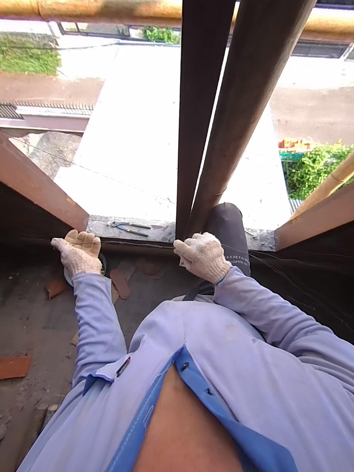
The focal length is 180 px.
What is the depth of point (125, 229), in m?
1.018
